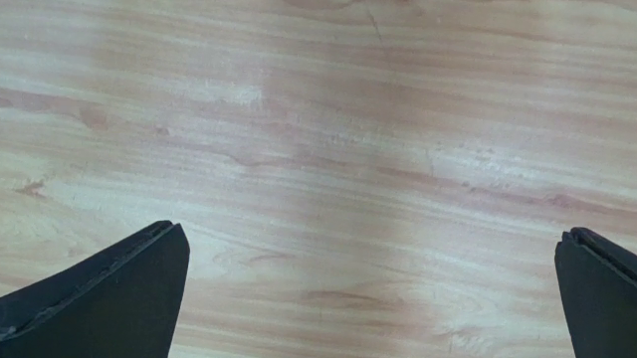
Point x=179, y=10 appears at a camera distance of 0.413 m.
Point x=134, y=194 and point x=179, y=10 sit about 0.131 m from each other.
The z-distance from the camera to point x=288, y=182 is 0.429 m.
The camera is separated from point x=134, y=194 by 0.456 m.
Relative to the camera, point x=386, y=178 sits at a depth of 0.413 m.
